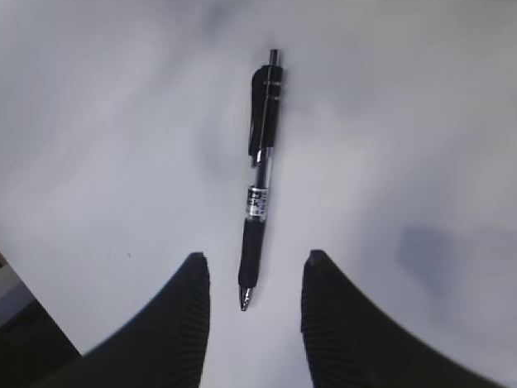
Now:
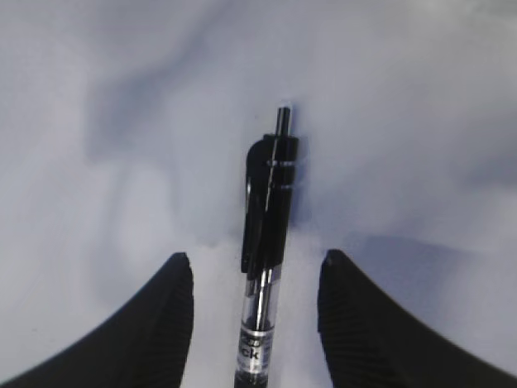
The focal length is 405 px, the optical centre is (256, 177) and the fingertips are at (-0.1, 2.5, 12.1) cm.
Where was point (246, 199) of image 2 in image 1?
[251, 108]
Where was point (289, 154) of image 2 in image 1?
[278, 77]
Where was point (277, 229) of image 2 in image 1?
[270, 124]
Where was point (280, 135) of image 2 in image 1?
[272, 65]
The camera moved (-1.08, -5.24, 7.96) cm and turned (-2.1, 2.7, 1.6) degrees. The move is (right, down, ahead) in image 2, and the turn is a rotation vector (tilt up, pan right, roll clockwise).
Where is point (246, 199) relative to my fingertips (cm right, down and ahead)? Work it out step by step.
In image 1: (251, 108)
Lens distortion: small
With the camera's turn undone = (251, 108) rotated by (2.1, -2.7, -1.6) degrees = (230, 93)
Disparity in y = 93 − 199 = -106 px
Pixels from centre = 93 − 177 = -84 px
Depth = (focal length × move down − pixels from centre × move ahead) / disparity = (405 × (-5.24) − (-84) × 7.96) / (-106) = (-2122.2 − (-668.64)) / (-106) = -1453.56 / (-106) = 13.7 cm
Right of the camera = (x − centre x) × depth / focal length = (246 − 256) × 13.7 / 405 = -0.3 cm
Down from the camera = (y − centre y) × depth / focal length = (199 − 177) × 13.7 / 405 = 0.7 cm
From the fingertips = (right, down, depth) − fingertips = (-0.3, 0.7, 13.7) − (-0.1, 2.5, 12.1) = (-0.2, -1.8, 1.6) cm
Would the fingertips close on that exact spot? no
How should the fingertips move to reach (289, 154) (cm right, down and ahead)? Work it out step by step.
In image 1: (278, 77)
Lens distortion: small
With the camera's turn undone = (278, 77) rotated by (2.1, -2.7, -1.6) degrees = (256, 61)
Disparity in y = 61 − 154 = -93 px
Pixels from centre = 61 − 177 = -116 px
Depth = (focal length × move down − pixels from centre × move ahead) / disparity = (405 × (-5.24) − (-116) × 7.96) / (-93) = (-2122.2 − (-923.36)) / (-93) = -1198.84 / (-93) = 12.9 cm
Right of the camera = (x − centre x) × depth / focal length = (289 − 256) × 12.9 / 405 = 1.1 cm
Down from the camera = (y − centre y) × depth / focal length = (154 − 177) × 12.9 / 405 = -0.7 cm
From the fingertips = (right, down, depth) − fingertips = (1.1, -0.7, 12.9) − (-0.1, 2.5, 12.1) = (1.2, -3.2, 0.8) cm
Would the fingertips close on that exact spot? no
